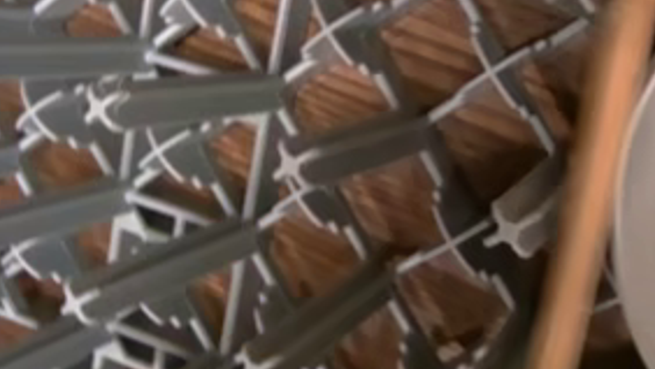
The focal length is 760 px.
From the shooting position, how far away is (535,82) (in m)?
0.23

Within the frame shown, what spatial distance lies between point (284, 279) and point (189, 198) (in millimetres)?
45

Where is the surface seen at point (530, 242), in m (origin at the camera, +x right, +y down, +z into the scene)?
(0.043, 0.012, 0.156)

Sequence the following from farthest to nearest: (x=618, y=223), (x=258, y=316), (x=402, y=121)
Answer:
(x=258, y=316), (x=402, y=121), (x=618, y=223)

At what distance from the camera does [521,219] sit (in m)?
0.15

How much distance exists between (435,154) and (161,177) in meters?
0.10

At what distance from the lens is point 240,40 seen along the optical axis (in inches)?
10.43

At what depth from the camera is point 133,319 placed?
0.31 m

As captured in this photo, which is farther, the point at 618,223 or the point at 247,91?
the point at 247,91

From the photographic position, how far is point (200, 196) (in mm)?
285

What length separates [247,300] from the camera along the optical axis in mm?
283

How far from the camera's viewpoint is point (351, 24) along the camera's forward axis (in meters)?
0.24

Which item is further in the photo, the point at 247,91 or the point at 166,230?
the point at 166,230

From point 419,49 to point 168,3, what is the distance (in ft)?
0.27

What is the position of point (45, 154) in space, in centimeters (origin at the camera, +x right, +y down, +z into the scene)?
(-10.4, -1.2, 31.4)

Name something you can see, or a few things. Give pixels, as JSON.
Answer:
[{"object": "chopstick", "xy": [598, 135]}]

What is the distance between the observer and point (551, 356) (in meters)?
0.22

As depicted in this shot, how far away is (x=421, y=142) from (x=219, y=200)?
80 millimetres
